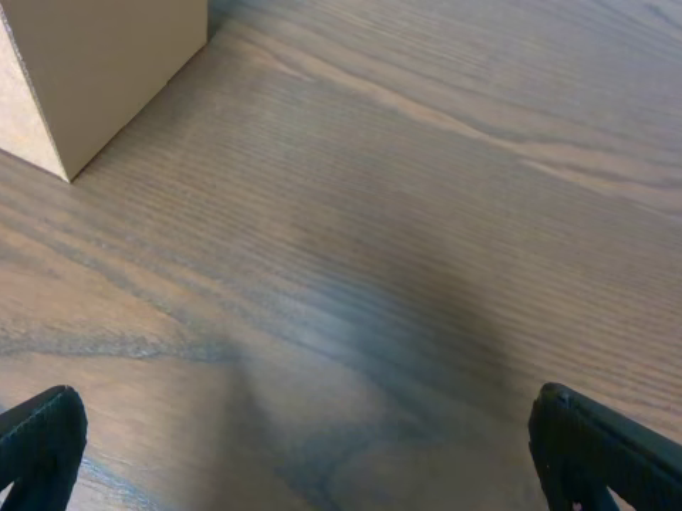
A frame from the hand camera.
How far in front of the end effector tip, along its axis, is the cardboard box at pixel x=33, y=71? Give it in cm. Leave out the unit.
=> 11.3
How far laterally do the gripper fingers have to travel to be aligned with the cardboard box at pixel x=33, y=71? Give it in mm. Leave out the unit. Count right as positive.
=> -102
